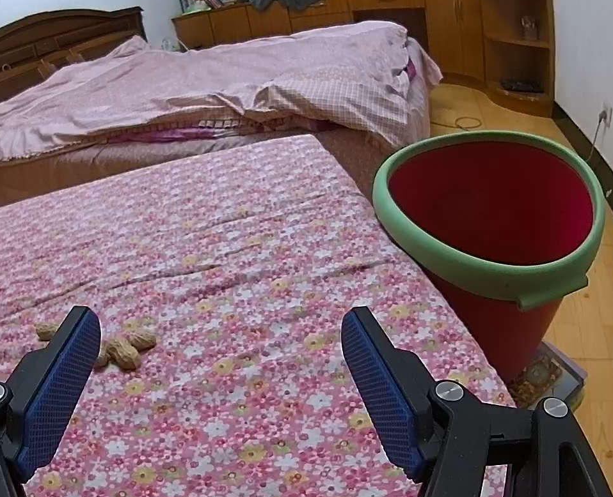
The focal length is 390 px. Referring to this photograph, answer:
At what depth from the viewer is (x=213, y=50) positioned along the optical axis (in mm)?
2189

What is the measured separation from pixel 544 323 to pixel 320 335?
9.87 inches

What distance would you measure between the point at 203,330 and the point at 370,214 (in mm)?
190

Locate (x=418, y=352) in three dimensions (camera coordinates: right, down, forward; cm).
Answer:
(7.0, 6.4, 23.2)

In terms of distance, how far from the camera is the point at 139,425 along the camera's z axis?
0.20m

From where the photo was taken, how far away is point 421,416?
0.249 feet

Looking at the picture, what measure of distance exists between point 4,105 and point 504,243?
2228 mm

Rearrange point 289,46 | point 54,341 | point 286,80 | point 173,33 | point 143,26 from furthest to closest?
point 173,33, point 143,26, point 289,46, point 286,80, point 54,341

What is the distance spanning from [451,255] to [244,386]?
17.6 cm

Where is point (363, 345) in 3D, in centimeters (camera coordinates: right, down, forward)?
(1.6, 2.6, 10.3)

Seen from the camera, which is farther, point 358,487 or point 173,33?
point 173,33

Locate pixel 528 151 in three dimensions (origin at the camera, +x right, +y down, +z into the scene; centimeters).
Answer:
(26.8, -10.4, 40.6)

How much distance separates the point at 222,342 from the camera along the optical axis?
26.1 centimetres

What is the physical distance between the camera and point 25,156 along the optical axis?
117.4cm

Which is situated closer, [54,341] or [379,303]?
[54,341]

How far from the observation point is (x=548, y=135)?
6.035 feet

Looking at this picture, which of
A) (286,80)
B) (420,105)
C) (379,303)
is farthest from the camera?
(420,105)

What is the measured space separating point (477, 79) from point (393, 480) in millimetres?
2965

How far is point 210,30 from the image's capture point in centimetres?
306.2

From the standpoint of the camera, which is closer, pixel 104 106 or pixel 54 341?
pixel 54 341

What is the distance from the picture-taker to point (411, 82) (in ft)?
3.81

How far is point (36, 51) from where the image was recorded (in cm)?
179.7
